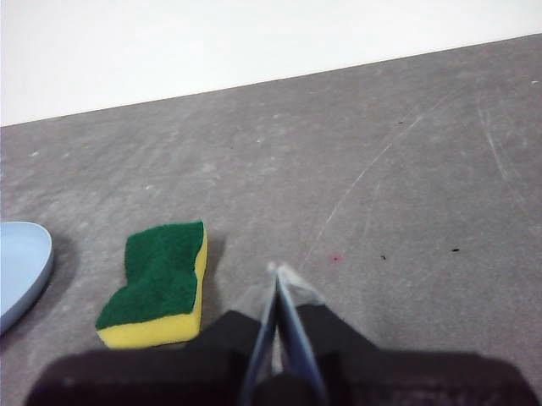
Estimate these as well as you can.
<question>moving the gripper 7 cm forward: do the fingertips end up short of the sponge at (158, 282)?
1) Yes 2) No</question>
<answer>1)</answer>
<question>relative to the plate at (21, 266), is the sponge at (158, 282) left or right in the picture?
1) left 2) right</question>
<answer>2)</answer>
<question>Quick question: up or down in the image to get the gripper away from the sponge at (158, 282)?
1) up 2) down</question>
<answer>1)</answer>
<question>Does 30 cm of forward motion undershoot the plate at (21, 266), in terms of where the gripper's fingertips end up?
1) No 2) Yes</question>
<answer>1)</answer>
